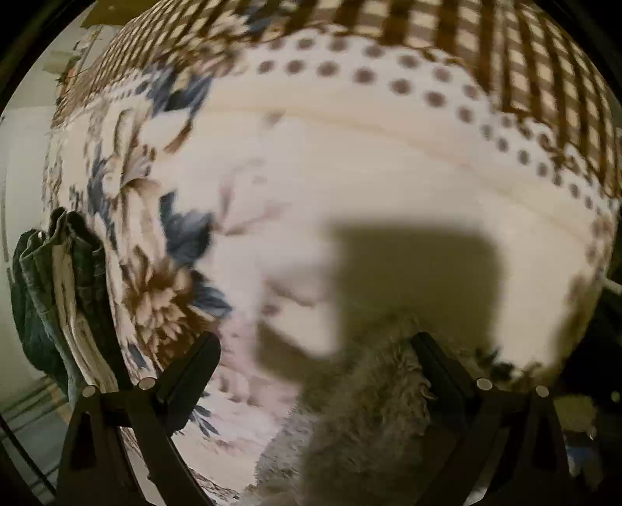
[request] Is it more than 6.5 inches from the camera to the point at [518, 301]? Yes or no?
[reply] No.
